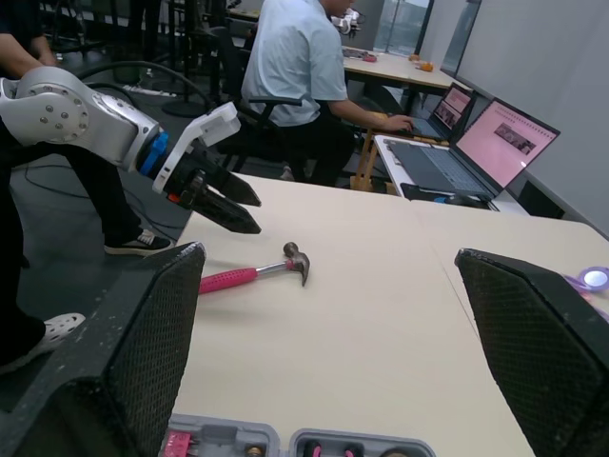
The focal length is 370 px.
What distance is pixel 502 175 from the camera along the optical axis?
1.000 m

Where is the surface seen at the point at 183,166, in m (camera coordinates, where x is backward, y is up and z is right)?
(-0.392, 0.068, -0.128)

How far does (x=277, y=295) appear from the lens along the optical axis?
45.3 centimetres

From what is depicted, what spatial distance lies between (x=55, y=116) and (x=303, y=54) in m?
1.177

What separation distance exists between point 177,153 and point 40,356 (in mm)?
1065

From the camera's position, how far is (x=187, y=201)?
0.395 metres

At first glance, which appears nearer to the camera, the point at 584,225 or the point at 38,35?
the point at 584,225

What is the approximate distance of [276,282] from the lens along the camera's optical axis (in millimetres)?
474

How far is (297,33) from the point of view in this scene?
52.18 inches

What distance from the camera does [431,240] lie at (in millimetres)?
629

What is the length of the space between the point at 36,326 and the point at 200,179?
3.326ft

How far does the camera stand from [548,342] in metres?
0.067

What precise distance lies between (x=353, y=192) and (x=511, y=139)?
623 mm

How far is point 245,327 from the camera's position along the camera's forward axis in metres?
0.404

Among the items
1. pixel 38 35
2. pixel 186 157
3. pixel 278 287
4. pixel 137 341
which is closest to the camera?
pixel 137 341

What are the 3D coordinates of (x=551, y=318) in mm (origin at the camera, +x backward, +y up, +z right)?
(-66, -16, 44)

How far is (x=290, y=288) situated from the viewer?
1.538ft

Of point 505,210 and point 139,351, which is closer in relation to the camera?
point 139,351

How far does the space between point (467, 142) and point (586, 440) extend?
1326 mm

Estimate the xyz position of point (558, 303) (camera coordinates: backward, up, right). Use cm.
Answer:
(-6.8, -1.3, 4.6)

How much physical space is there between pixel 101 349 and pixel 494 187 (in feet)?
3.600

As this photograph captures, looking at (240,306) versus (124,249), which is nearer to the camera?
(240,306)

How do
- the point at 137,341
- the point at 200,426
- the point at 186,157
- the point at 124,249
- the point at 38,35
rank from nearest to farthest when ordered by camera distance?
the point at 137,341, the point at 200,426, the point at 186,157, the point at 38,35, the point at 124,249
